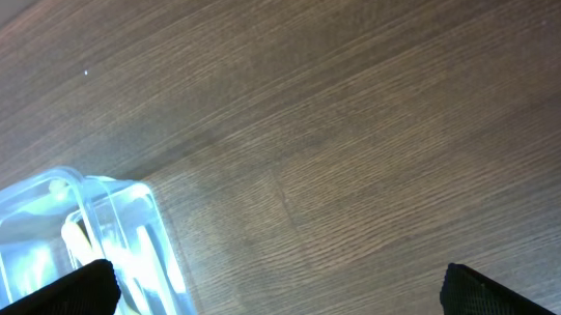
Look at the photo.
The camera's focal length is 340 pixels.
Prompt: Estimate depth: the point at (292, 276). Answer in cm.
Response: 29.1

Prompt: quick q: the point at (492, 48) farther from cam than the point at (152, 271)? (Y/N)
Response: N

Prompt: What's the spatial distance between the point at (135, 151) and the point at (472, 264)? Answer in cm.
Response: 31.3

